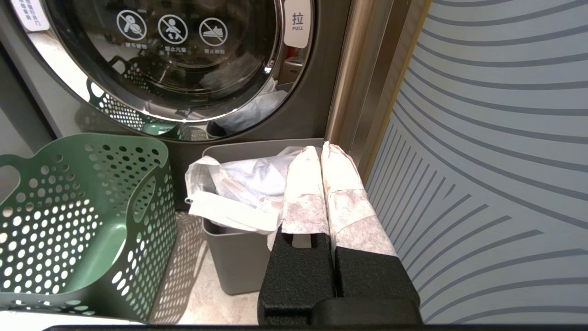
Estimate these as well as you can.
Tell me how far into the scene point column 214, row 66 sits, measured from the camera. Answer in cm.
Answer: I'd say 61.9 centimeters.
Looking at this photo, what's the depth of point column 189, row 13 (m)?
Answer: About 0.543 meters.
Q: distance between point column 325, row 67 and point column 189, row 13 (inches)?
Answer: Somewhere around 11.5 inches.
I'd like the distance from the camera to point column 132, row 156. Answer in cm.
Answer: It's about 74.2 centimeters away.
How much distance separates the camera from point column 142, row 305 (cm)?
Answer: Point column 142, row 305 sits about 64.9 centimeters away.
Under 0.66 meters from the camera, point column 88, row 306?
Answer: yes
